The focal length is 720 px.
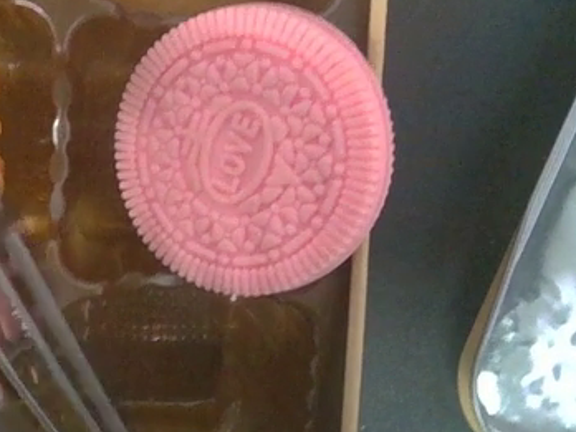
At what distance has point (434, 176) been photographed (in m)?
0.17

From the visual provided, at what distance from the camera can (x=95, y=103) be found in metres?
0.11

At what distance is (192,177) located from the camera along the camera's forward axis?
0.11 m

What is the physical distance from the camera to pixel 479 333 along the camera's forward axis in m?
0.17

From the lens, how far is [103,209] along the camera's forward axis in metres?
0.12

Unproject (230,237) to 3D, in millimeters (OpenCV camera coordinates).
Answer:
(-9, 3, 109)

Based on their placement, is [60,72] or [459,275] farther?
[459,275]

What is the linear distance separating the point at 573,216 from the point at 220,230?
10.3 cm

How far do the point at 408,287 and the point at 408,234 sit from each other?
1.3 centimetres

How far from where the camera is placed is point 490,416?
175mm

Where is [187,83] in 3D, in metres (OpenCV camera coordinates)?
(-0.015, -0.020, 0.108)

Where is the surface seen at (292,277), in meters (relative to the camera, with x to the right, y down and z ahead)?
(0.000, 0.009, 0.108)

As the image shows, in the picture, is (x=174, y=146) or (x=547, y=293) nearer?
(x=174, y=146)

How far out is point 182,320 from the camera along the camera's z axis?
15.7cm

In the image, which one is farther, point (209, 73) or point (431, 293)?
point (431, 293)

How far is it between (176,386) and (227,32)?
0.09m

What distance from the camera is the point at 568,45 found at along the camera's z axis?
17.8cm

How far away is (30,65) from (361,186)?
2.11 inches

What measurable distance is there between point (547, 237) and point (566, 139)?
0.076 feet

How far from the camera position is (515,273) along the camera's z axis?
174 mm
